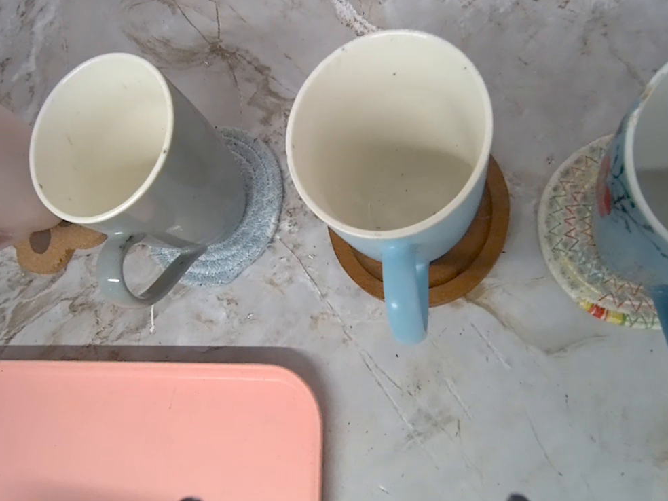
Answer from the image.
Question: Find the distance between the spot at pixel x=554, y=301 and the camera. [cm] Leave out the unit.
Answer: 25.1

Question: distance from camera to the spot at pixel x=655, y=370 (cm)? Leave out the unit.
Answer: 23.1

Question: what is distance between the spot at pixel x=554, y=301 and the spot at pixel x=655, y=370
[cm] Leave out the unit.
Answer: 5.8

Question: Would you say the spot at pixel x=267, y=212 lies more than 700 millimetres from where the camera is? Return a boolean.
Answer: false

